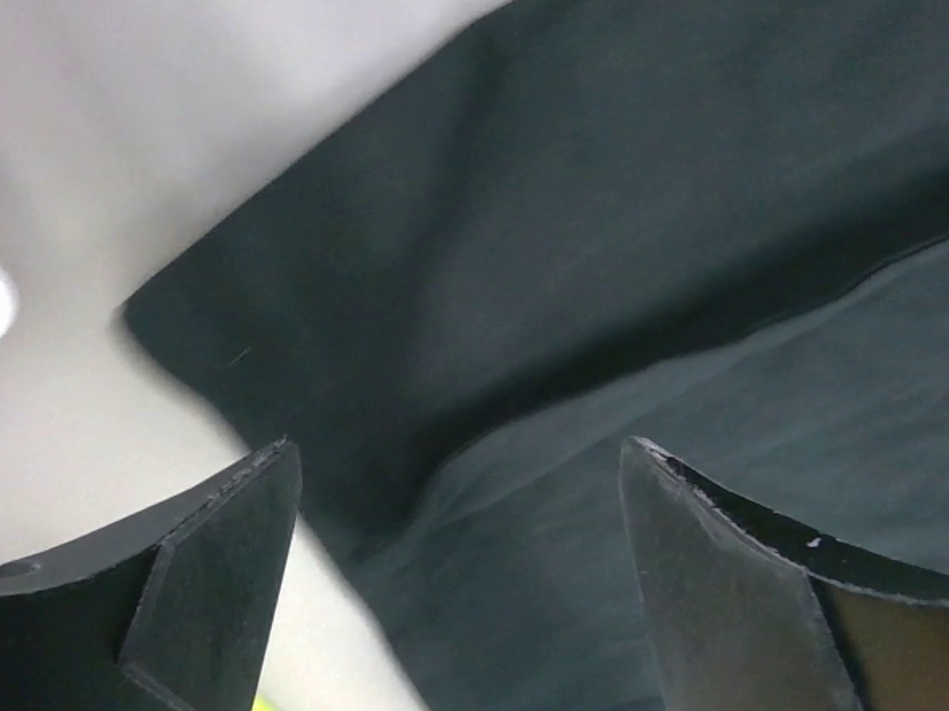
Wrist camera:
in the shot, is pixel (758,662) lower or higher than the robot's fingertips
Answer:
lower
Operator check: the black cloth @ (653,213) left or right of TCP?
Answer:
right
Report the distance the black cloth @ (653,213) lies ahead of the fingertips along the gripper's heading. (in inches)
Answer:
3.8
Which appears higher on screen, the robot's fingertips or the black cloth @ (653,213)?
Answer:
the black cloth @ (653,213)
